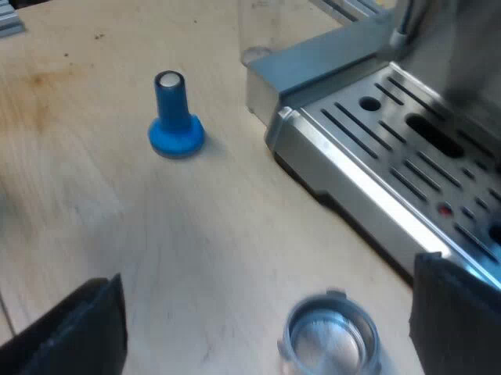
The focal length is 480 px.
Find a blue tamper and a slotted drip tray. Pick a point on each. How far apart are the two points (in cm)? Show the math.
Blue tamper: pixel (176, 133), depth: about 42.6 cm
Slotted drip tray: pixel (437, 159), depth: about 37.4 cm
Offset in the image plane: about 21.3 cm
Depth offset = 42.6 - 37.4 = 5.2 cm
Distance = sqrt(offset in the image plane^2 + depth offset^2) = sqrt(21.3^2 + 5.2^2) = 21.9 cm
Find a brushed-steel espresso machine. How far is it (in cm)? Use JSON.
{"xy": [380, 108], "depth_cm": 40.9}
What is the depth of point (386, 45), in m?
0.440
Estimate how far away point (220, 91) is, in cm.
50.0
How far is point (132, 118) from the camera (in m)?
0.467
